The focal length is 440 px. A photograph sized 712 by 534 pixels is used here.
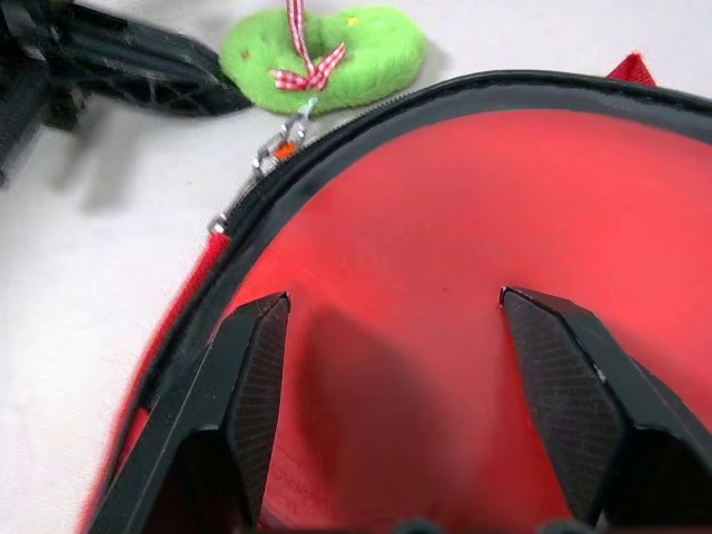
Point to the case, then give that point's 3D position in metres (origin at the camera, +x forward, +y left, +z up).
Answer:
(445, 257), at (0.117, -0.025, 0.003)

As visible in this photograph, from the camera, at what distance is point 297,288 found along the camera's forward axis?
11.5 centimetres

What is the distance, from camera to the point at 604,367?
6.6 centimetres

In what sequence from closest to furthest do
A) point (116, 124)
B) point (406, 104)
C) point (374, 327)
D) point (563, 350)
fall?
point (563, 350)
point (374, 327)
point (406, 104)
point (116, 124)

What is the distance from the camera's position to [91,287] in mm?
159

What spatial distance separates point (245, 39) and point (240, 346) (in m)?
0.158

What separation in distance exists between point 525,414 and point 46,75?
7.83 inches

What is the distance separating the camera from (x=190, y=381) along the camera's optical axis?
6.6cm

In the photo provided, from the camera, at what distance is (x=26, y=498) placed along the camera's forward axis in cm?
12.2

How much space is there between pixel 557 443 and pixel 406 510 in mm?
33

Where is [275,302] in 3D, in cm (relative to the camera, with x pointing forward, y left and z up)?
(9.6, 1.6, -0.8)

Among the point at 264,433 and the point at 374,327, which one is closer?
the point at 264,433

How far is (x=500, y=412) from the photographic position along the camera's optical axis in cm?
9.5

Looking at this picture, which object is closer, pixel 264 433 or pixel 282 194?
pixel 264 433

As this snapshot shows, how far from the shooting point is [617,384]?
0.063 metres

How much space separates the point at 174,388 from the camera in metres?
0.065

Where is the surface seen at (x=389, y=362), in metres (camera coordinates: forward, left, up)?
(0.104, -0.009, -0.023)

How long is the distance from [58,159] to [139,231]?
0.067 metres
